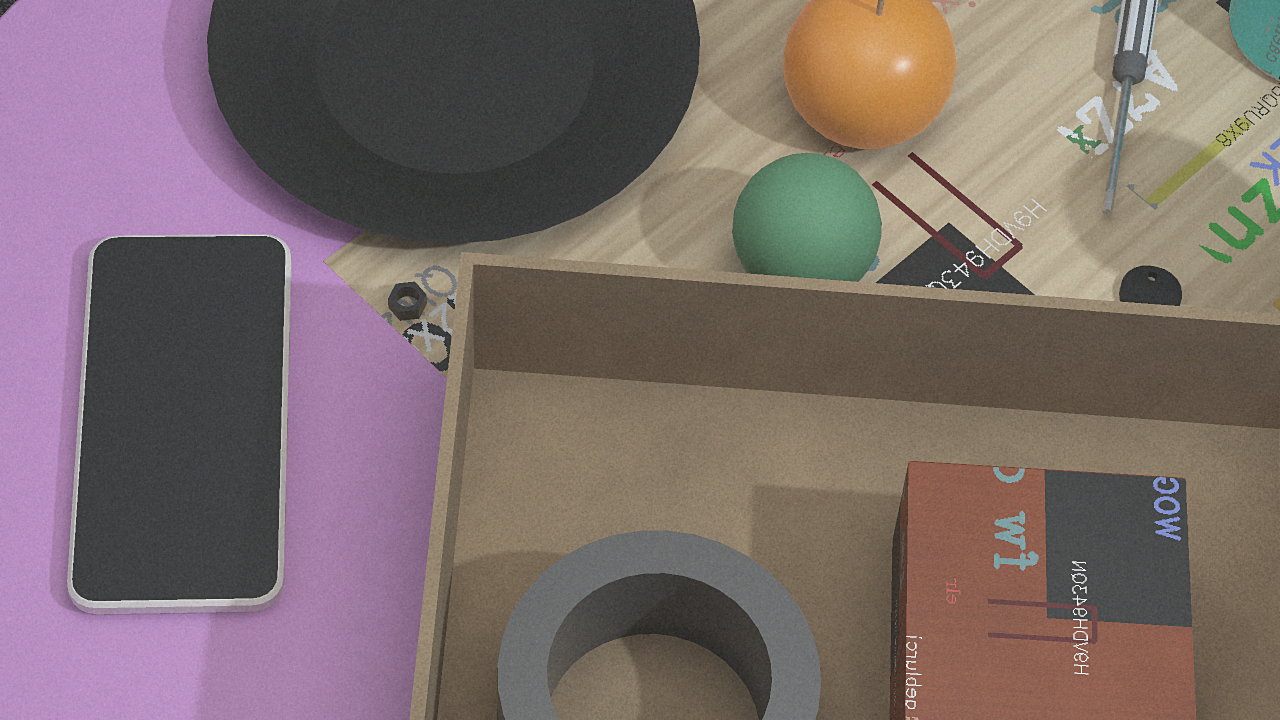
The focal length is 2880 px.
Operator: What distance is the phone seen at <182, 426> from the camera at, in inches?
Robot: about 41.8 inches
Operator: Depth reading at the nut seen at <404, 292>, in inches?
Robot: about 43.4 inches
Operator: depth from camera for the point at <164, 395>
(in inches)
Robot: about 42.1 inches
Operator: The ball seen at <807, 220> — depth, in inches?
Robot: about 42.0 inches
Operator: So how far away from us is the point at <744, 373> in this picture, in inches?
Robot: about 42.4 inches
Operator: camera to the point at <958, 652> distance pls
(in inches)
Robot: about 38.1 inches
